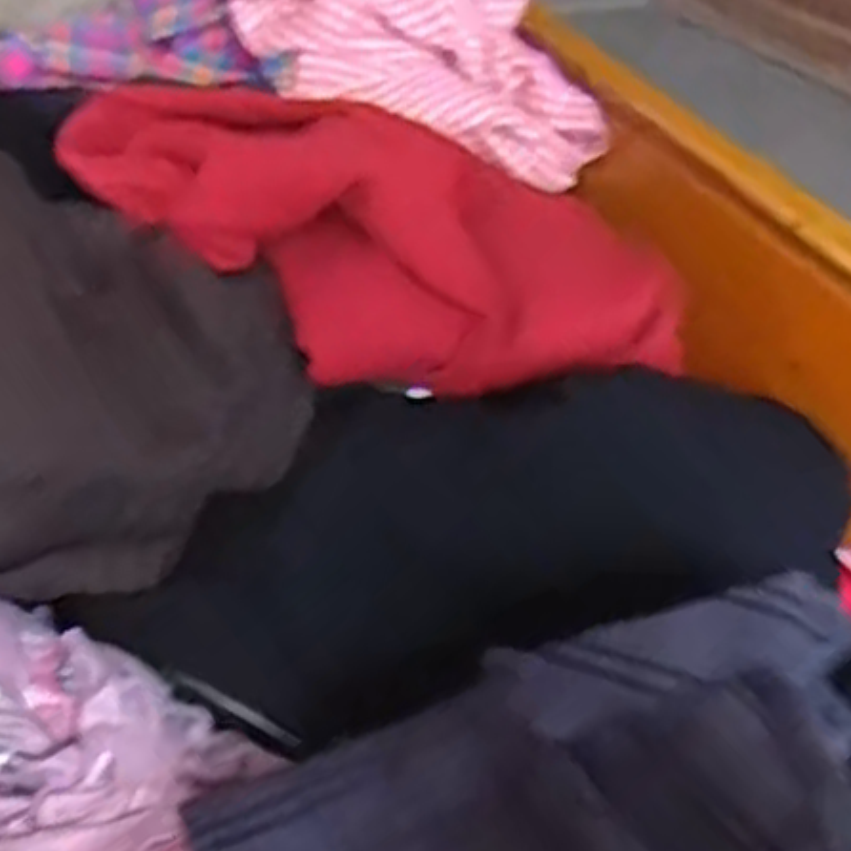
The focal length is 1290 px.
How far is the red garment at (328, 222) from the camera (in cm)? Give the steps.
Endpoints: (90, 194), (673, 273)
Actual size: about 34.9 cm
Size in pixels = sqrt((673 - 90)^2 + (273 - 194)^2) = 588 px
Distance = focal length * actual size / size in pixels = 1290 * 34.9 / 588 = 76.6 cm
